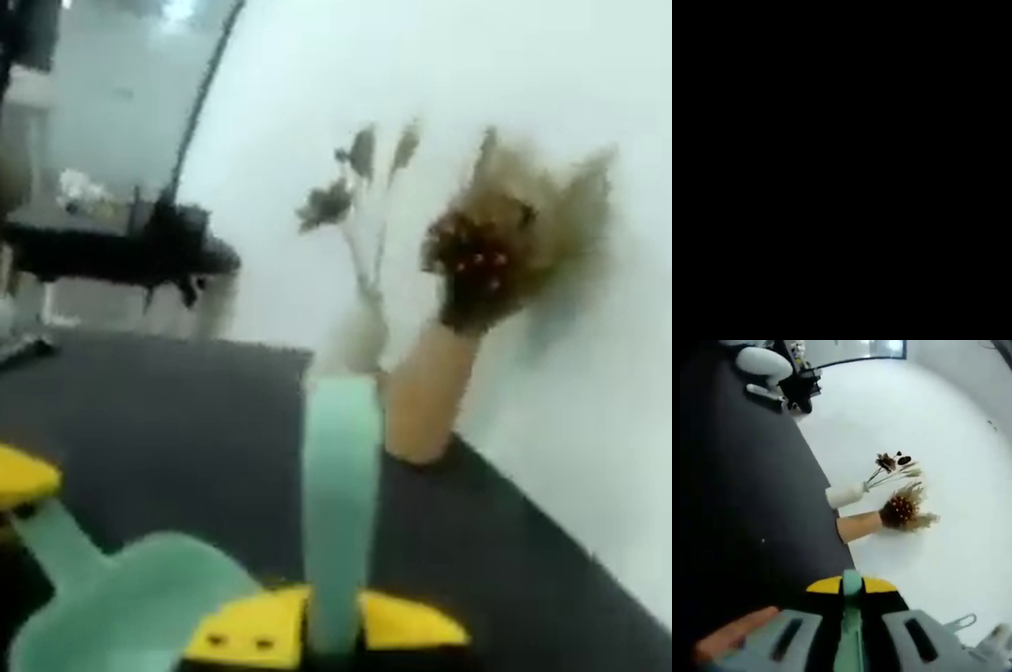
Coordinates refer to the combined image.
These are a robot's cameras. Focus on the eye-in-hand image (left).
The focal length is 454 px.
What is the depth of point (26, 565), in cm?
19.2
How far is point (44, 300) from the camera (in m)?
1.716
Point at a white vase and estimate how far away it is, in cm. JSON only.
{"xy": [358, 336], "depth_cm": 49.0}
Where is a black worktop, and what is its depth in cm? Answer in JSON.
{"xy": [274, 440], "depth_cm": 41.0}
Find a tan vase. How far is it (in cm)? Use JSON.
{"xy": [418, 397], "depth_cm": 42.6}
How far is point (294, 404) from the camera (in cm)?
48.8
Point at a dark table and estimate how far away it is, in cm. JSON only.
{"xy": [112, 260], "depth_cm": 103.8}
